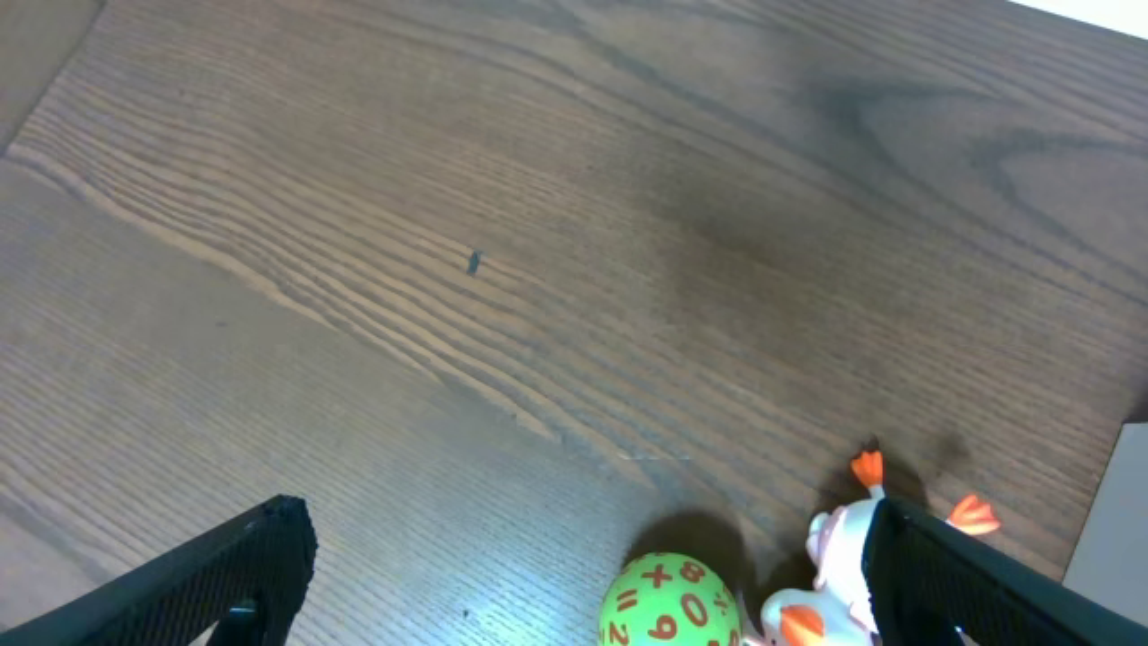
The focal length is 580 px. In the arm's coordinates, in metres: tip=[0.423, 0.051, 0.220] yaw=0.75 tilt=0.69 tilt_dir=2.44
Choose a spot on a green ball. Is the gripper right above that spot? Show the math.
Green ball: pixel (668, 603)
Spot straight below the gripper: (616, 481)
Offset right in the picture ≈ 0.024 m
Offset up in the picture ≈ -0.049 m
Picture right, in the arm's axes = (cos(yaw), sin(yaw)) = (cos(0.75), sin(0.75)) = (0.732, 0.682)
Picture up, in the arm's axes = (-sin(yaw), cos(yaw)) = (-0.682, 0.732)
Move = offset right × picture right + offset up × picture up = 0.024 × (0.732, 0.682) + (-0.049) × (-0.682, 0.732) = (0.051, -0.020) m
Goal = tip + move = (0.423, 0.051) + (0.051, -0.020) = (0.474, 0.031) m
Length of the move = √(0.051² + (-0.020)²) = 0.055 m
Lined up (within 0.02 m)? 0.055 ≥ 0.02, so no
